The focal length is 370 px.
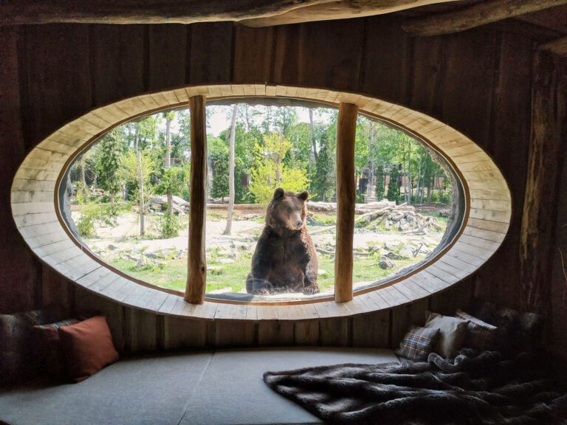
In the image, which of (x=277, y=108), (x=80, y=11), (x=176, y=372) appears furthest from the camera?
(x=277, y=108)

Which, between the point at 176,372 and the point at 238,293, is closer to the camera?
the point at 176,372

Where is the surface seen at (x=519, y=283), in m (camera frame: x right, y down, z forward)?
(1.49, 0.45, 2.36)

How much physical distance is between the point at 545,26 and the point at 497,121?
21.5 inches

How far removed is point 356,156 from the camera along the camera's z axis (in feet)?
8.79

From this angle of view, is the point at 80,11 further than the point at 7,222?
No

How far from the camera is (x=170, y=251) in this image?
2660 mm

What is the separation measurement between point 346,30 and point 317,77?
0.33 meters

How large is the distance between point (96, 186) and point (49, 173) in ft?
0.98

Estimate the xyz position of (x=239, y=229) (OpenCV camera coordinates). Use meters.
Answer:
(-0.33, 0.12, 2.79)

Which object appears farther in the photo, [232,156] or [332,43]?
[232,156]

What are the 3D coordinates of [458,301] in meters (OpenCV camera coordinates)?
(1.14, 0.58, 2.43)

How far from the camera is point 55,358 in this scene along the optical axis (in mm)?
2029

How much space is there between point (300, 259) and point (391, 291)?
700 millimetres

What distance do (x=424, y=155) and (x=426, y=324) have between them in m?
1.20

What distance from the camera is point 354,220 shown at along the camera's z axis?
2537mm

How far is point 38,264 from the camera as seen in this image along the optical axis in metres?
2.24

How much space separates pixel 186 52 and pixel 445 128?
1614 millimetres

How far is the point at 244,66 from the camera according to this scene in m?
2.15

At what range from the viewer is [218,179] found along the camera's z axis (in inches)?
105

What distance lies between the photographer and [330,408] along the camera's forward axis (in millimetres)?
1718

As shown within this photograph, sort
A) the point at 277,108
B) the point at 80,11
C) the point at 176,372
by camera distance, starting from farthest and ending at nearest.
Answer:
the point at 277,108
the point at 176,372
the point at 80,11

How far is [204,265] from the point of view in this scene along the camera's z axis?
2482 mm
